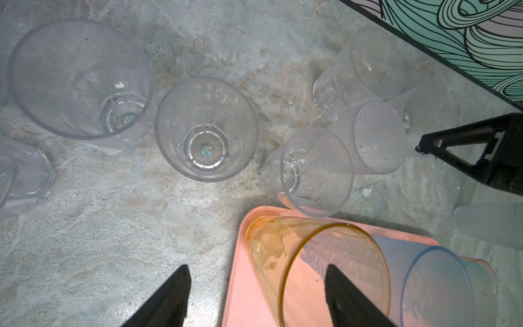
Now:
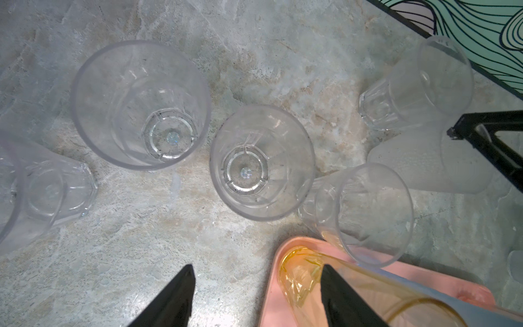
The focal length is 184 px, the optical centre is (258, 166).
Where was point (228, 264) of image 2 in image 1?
[196, 237]
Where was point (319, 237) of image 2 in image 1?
[282, 205]
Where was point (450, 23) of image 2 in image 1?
[394, 7]
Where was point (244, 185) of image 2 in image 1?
[207, 163]
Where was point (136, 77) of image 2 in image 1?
[81, 58]
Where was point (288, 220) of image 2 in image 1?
[251, 193]
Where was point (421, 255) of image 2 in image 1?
[377, 217]
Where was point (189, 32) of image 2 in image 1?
[141, 18]
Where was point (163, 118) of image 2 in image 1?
[120, 103]
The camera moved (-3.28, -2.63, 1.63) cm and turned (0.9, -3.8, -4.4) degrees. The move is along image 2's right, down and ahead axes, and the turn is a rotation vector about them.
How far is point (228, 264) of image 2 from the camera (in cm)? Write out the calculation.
In image 1: (196, 237)
Lens distortion: small, but non-square pixels can throw off triangulation
Estimated depth ≈ 21.1 cm
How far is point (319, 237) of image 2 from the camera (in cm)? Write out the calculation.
In image 1: (282, 205)
Lens distortion: small
Corrected for the turn = (282, 205) rotated by (-0.9, 3.8, 4.4) degrees = (291, 211)
Parallax in x = 291 - 319 = -28 px
Pixels from centre = 291 - 258 = 33 px
Depth = (focal length · move right - pixels from centre · move ahead) / parallax = (184 · (-3.28) - 33 · 1.63) / (-28) = (-603.52 - 53.79) / (-28) = -657.31 / (-28) = 23.5 cm
